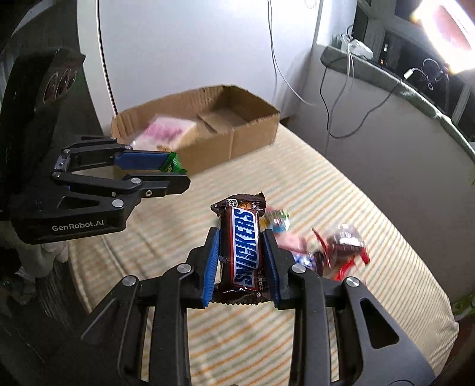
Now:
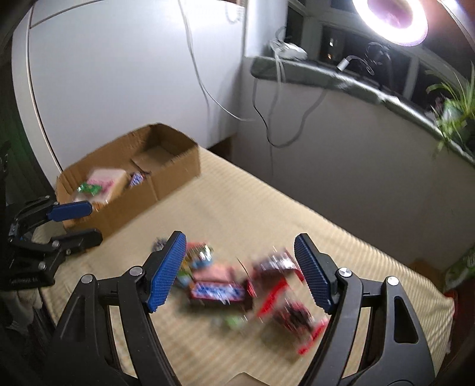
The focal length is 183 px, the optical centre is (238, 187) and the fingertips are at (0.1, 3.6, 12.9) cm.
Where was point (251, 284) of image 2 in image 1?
[324, 255]
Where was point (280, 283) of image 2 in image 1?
[350, 259]
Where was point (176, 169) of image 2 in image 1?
[253, 132]
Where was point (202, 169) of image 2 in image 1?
[276, 139]
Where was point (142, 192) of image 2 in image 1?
[217, 146]
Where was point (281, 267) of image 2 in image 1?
[352, 244]
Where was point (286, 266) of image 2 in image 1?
[356, 243]
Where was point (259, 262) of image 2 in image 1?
[332, 234]
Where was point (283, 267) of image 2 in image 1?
[354, 244]
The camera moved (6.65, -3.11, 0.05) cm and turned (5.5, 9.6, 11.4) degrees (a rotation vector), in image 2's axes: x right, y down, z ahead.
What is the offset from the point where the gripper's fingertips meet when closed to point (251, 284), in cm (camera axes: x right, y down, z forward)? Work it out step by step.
Match in image 1: (324, 255)
Lens distortion: too large to triangulate
Depth by eye ~ 17.6 cm
Right of the camera ~ 1.3 cm
Down from the camera ~ 10.3 cm
Offset = (right, down, depth) - fingertips = (1.3, 10.3, 17.6) - (0.1, 3.6, 12.9) = (1.2, 6.7, 4.7) cm
Between the fingers? no
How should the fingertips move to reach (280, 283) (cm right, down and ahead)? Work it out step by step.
Match in image 1: (350, 259)
Lens distortion: too large to triangulate
Depth by eye ~ 17.9 cm
Right of the camera ~ 4.6 cm
Down from the camera ~ 10.5 cm
Offset = (right, down, depth) - fingertips = (4.6, 10.5, 17.9) - (0.1, 3.6, 12.9) = (4.5, 6.9, 5.0) cm
Between the fingers? no
